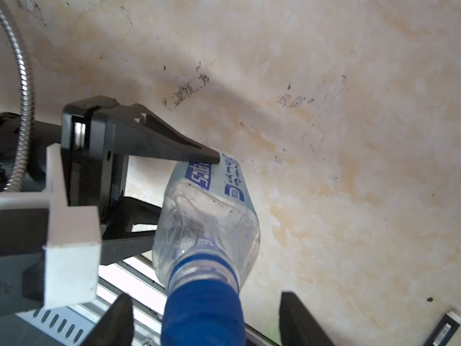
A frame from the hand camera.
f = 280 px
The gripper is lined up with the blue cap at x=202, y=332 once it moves 0.2cm to the left and 0.4cm down.
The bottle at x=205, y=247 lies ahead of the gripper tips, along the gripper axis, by 3.4cm.
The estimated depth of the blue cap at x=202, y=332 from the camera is 9.4cm.
